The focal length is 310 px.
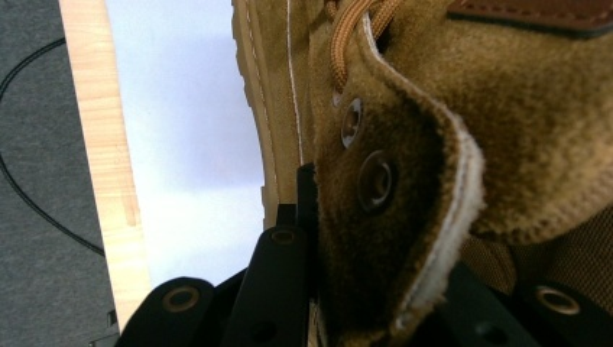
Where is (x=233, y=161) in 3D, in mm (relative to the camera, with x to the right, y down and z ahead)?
(-78, -13, 340)

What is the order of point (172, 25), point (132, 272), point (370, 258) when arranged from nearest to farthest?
point (370, 258) < point (172, 25) < point (132, 272)

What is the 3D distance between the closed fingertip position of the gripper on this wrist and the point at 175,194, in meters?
0.267

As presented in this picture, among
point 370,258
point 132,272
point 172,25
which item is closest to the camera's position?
point 370,258

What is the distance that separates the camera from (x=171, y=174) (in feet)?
1.084

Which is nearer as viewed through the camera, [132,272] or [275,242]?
[275,242]

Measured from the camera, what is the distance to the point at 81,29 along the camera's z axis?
0.314 metres

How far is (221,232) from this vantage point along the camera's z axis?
1.135 ft

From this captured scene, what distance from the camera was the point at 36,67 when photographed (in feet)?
2.746

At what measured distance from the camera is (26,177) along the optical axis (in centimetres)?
87.0

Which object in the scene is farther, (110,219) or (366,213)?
(110,219)

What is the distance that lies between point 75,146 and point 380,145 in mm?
1052

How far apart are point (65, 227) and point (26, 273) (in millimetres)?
175

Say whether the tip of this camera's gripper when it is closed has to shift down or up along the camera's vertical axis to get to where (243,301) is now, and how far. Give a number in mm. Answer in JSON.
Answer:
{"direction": "down", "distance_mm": 18}

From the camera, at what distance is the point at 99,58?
319 millimetres

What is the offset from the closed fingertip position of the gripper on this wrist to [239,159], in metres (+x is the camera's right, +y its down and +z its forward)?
(-0.082, -0.021, 0.229)

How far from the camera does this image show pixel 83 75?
0.319 metres

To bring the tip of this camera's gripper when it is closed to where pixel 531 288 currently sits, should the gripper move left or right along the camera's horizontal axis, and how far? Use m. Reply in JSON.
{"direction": "right", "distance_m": 0.036}

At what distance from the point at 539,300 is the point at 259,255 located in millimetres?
59

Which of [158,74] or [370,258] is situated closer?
[370,258]

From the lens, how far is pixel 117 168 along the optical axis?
13.12 inches

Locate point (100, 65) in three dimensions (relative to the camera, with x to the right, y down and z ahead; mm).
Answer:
(-211, -110, 320)

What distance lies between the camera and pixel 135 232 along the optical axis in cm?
34.3

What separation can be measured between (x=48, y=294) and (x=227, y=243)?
36.37 inches

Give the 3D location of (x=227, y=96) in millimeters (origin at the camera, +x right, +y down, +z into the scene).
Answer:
(-82, -81, 332)

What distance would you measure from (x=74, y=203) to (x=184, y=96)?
806 mm

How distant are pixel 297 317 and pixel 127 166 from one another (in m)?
0.337
